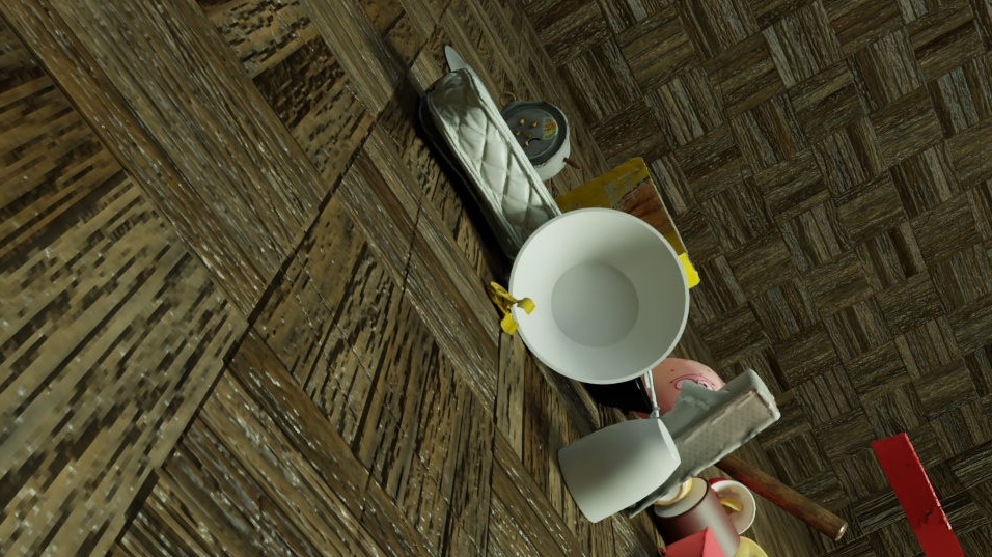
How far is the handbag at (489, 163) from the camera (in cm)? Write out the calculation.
Endpoints: (434, 81), (530, 236)
Real span: about 18.4 cm
Span in pixels = sqrt((530 - 434)^2 + (236 - 81)^2) = 182 px
Focal length: about 950 px
Distance = focal length * real span / span in pixels = 950 * 18.4 / 182 = 96.0 cm
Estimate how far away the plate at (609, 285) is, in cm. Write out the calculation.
Endpoints: (507, 288), (688, 288)
Real span: about 17.7 cm
Span in pixels = 688 - 507 = 181 px
Distance = focal length * real span / span in pixels = 950 * 17.7 / 181 = 92.9 cm
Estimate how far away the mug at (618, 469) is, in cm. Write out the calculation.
Endpoints: (569, 491), (672, 439)
Real span: about 10.2 cm
Span in pixels = sqrt((672 - 569)^2 + (491 - 439)^2) = 115 px
Distance = focal length * real span / span in pixels = 950 * 10.2 / 115 = 84.3 cm
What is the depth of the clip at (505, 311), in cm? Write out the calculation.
Endpoints: (487, 286), (534, 308)
Real span: about 4.7 cm
Span in pixels = sqrt((534 - 487)^2 + (308 - 286)^2) = 52 px
Distance = focal length * real span / span in pixels = 950 * 4.7 / 52 = 85.9 cm
